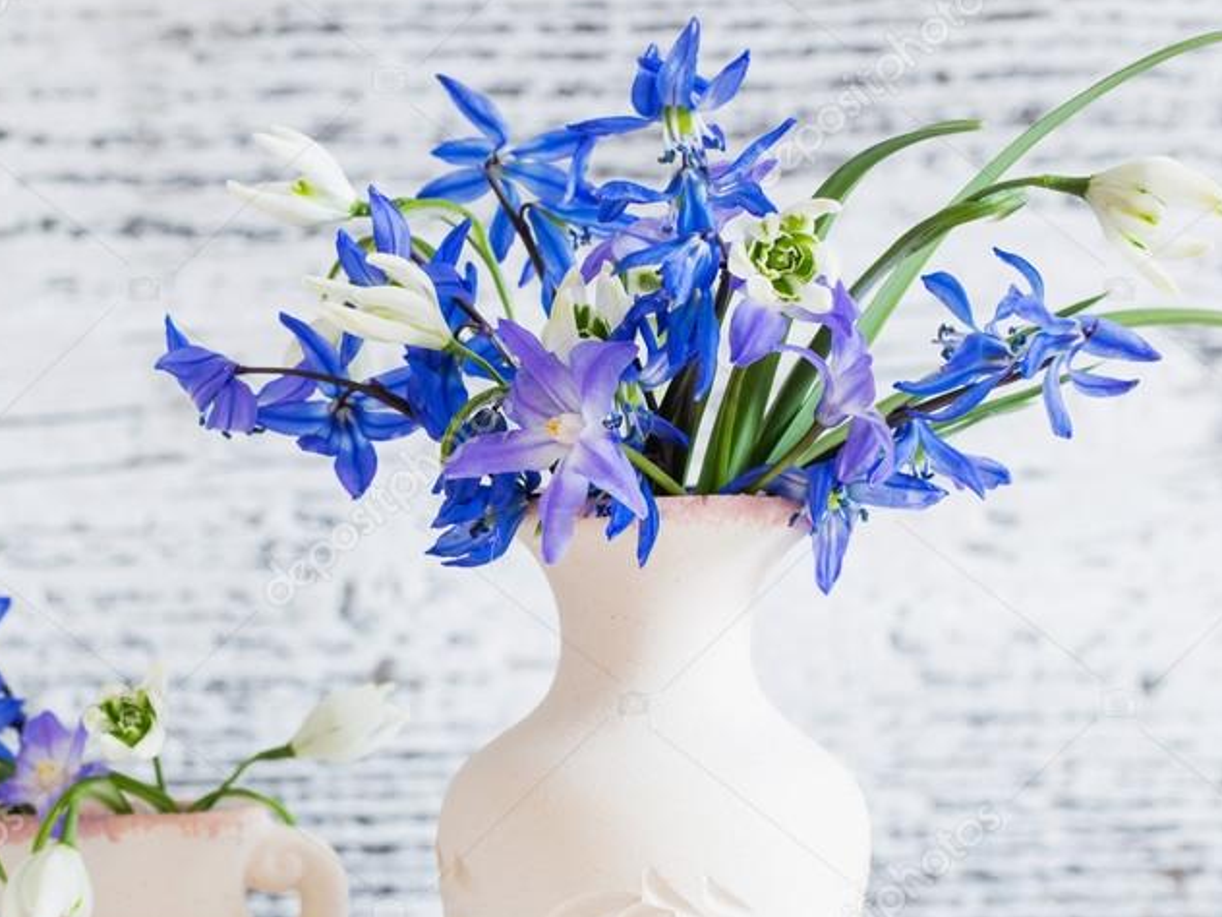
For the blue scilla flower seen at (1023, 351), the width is 3 cm.
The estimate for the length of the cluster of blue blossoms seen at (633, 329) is 14 cm.
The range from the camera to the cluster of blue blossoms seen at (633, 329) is 42 cm.
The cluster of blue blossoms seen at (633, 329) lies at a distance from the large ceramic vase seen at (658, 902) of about 8 cm.
